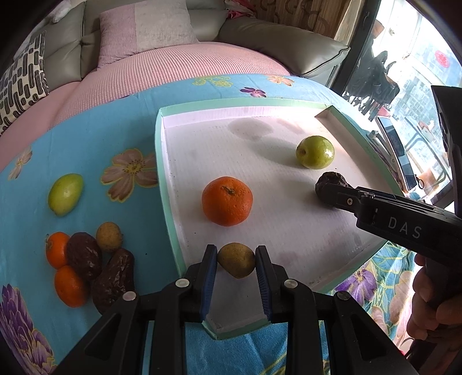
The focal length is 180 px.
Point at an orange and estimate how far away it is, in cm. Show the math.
Pixel: (227, 198)
Edges: (202, 193), (250, 209)
Size in the image = √((250 - 202)² + (209 - 193)²) = 51 px
Actual size ≈ 3.8 cm
Distance = focal length × actual size / size in the image = 180 × 3.8 / 51 = 13.4 cm
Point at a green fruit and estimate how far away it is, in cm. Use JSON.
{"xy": [315, 153], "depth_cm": 16.5}
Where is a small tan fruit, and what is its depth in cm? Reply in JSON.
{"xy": [109, 237], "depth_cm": 10.9}
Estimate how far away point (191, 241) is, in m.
0.137
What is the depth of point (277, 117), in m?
0.241
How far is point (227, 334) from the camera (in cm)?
8.6
